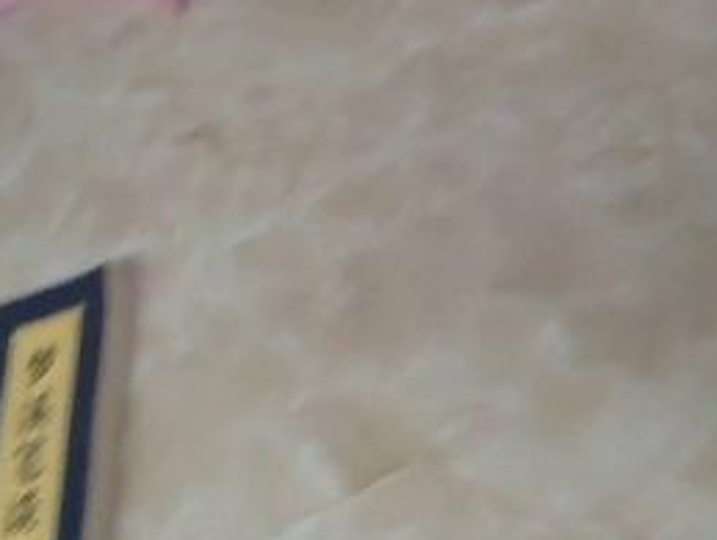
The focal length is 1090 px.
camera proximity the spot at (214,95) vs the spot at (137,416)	The spot at (137,416)
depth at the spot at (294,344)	0.38 metres
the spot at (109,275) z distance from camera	0.42 metres
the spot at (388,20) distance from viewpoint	0.44 metres
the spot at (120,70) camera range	0.50 metres
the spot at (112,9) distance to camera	0.52 metres
